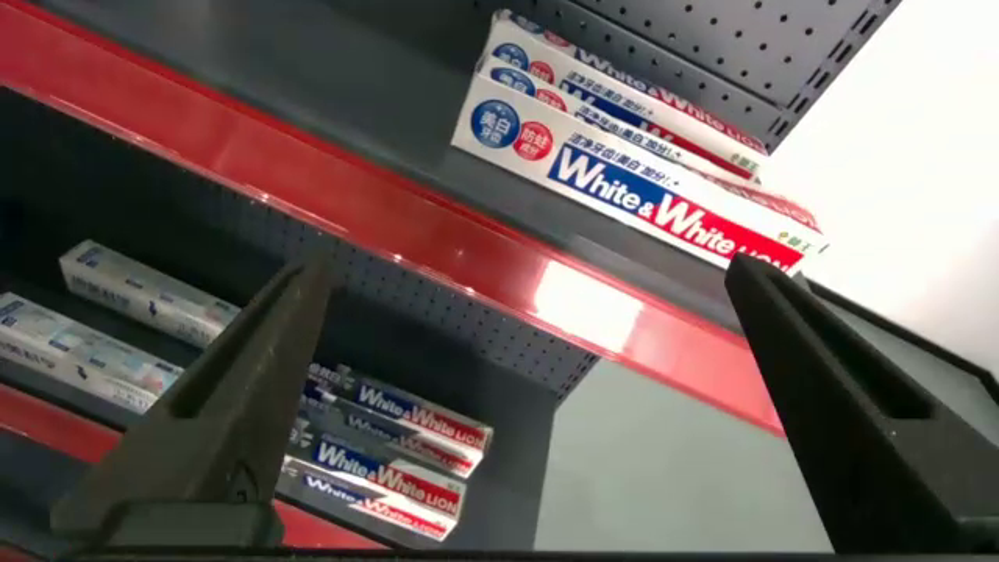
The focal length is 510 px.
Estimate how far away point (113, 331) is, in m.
0.549
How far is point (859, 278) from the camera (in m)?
2.368
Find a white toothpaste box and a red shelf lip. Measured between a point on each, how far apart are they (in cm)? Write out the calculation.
White toothpaste box: at (110, 278), depth ≈ 54.8 cm
Red shelf lip: at (71, 69), depth ≈ 24.1 cm
Gap in the image plane ≈ 23.9 cm
Depth gap = 54.8 − 24.1 = 30.7 cm
Total distance = √(gap in the image plane² + depth gap²) = √(23.9² + 30.7²) = 38.9 cm
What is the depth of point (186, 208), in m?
0.702
